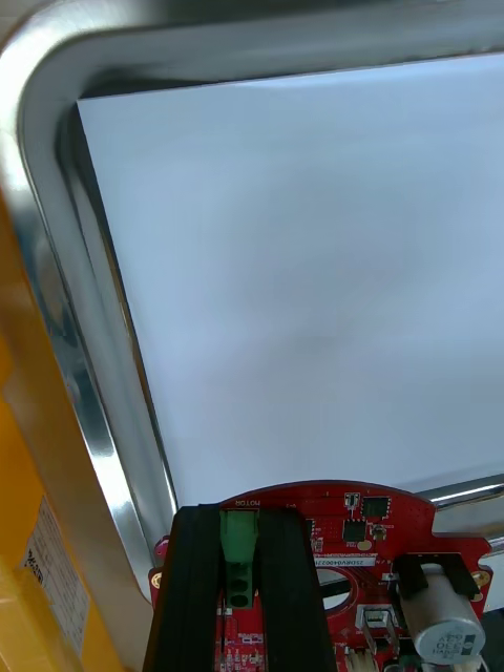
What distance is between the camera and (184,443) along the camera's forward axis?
19.2 centimetres

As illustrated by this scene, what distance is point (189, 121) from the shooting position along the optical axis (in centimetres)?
14.3

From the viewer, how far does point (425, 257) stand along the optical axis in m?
0.18

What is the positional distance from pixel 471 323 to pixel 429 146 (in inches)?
3.33

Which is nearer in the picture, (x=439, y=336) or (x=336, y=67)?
(x=336, y=67)

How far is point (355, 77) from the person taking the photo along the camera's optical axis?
5.78 inches

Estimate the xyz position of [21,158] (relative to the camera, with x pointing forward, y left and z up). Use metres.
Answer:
(0.115, 0.062, 0.047)

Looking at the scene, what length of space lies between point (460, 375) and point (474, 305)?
0.121 feet

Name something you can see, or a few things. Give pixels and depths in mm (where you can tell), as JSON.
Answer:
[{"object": "round red circuit board", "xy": [369, 519]}, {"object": "metal tray", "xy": [63, 316], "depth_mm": 135}]

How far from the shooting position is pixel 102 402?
0.488 ft

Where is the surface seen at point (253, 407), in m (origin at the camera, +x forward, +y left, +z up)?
(0.191, -0.005, -0.038)

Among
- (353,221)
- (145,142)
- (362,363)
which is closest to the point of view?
(145,142)

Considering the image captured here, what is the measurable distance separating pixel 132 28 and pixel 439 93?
4.45 inches

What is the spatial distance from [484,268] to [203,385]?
13.7cm

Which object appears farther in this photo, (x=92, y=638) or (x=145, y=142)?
(x=92, y=638)

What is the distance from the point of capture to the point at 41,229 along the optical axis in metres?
0.12

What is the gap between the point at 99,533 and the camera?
8.10 inches

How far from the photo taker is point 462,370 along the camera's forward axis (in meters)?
0.20
